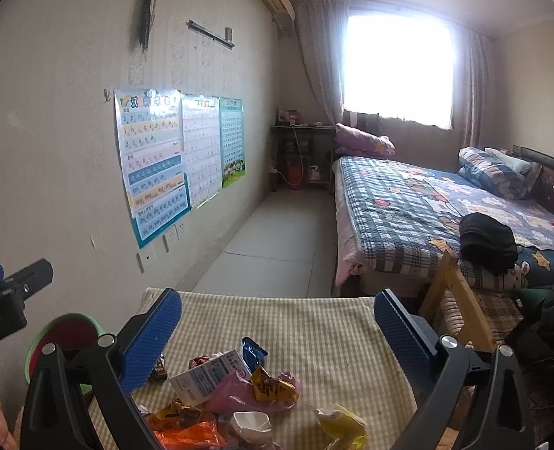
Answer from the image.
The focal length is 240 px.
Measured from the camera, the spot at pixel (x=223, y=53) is 118 cm away.
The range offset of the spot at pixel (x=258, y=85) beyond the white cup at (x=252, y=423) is 165 cm.
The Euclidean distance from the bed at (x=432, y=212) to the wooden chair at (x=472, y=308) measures 69 cm.
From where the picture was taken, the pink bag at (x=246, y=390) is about 26 cm away.
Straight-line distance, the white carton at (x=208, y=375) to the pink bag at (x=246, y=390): 6 cm.
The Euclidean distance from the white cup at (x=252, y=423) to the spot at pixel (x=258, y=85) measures 223 cm.
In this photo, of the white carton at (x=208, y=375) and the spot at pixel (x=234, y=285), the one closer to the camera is the white carton at (x=208, y=375).
